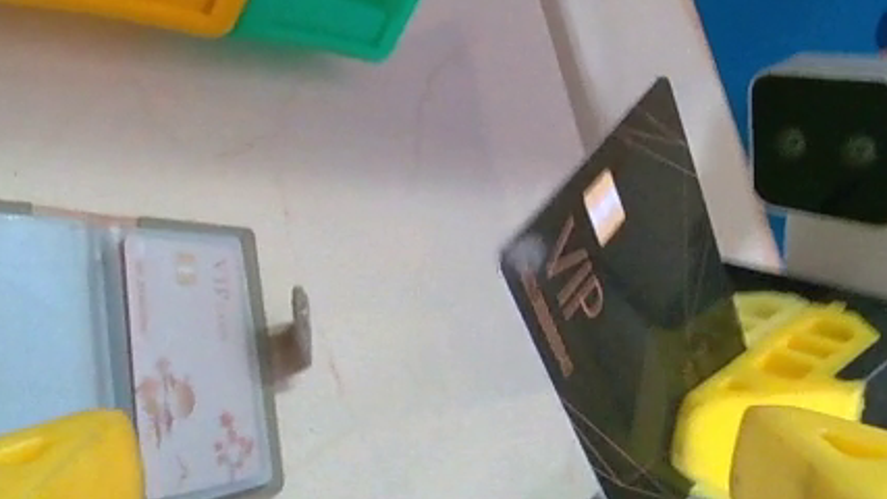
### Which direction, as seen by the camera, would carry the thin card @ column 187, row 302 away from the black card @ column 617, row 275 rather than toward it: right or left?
left

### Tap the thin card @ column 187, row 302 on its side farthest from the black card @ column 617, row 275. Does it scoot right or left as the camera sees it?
right

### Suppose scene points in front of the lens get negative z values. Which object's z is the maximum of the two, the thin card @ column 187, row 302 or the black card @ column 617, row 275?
the black card

